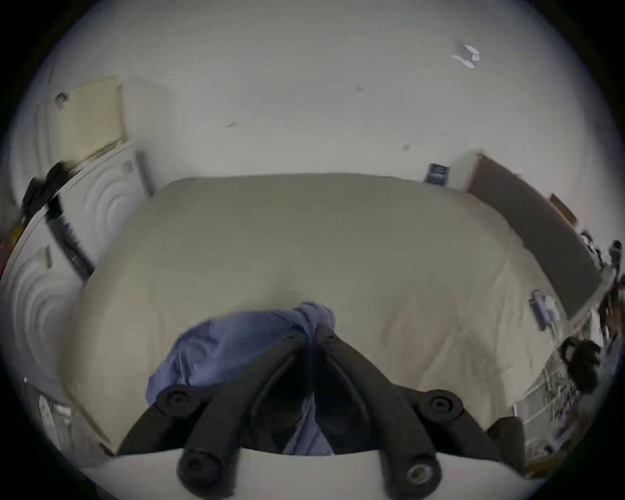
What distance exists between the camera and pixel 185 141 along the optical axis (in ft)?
2.48

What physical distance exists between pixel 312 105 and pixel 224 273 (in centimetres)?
85.7

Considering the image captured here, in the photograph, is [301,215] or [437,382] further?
[301,215]

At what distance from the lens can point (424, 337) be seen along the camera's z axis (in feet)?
1.02

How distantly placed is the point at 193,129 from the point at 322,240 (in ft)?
3.10

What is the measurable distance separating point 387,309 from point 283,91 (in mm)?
987

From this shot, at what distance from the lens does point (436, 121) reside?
75.0cm

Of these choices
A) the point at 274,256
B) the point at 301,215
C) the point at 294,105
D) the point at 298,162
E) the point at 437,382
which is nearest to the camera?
the point at 437,382

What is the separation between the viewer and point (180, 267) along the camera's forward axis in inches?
15.91

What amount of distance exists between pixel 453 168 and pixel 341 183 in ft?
2.93

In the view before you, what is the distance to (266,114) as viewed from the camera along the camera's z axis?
29.02 inches

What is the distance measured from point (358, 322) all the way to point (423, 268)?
0.26m

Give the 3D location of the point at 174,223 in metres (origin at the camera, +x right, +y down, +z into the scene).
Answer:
(-0.501, -0.101, 0.546)

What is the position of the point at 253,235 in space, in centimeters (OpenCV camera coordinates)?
(-16.9, -4.5, 51.0)

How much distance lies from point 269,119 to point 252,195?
43.8 cm

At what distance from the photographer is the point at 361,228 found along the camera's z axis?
561 millimetres

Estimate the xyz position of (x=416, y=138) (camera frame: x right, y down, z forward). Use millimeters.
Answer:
(605, -658, 840)

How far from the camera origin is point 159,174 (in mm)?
847

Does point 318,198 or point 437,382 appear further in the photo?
point 318,198

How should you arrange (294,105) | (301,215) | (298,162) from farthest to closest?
(298,162)
(294,105)
(301,215)

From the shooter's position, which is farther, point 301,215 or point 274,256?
point 301,215

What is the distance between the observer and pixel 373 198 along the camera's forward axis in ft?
2.40

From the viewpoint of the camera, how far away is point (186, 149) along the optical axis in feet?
2.59
